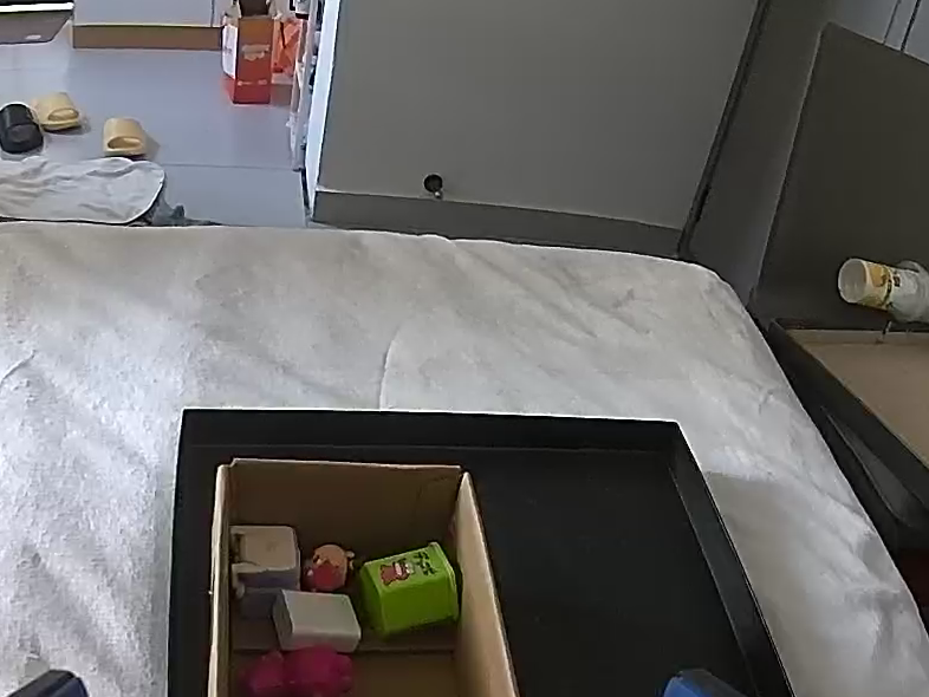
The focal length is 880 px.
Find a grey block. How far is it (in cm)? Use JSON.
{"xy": [317, 619], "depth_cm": 52.3}
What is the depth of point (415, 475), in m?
0.55
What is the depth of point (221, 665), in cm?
45.4
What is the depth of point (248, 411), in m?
0.67
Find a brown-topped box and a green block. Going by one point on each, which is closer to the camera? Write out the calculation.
Brown-topped box: at (911, 401), depth ≈ 93.6 cm
Green block: at (411, 590), depth ≈ 52.8 cm
Depths: 52.8 < 93.6
Answer: green block
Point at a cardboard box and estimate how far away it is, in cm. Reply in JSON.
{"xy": [488, 613], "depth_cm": 48.5}
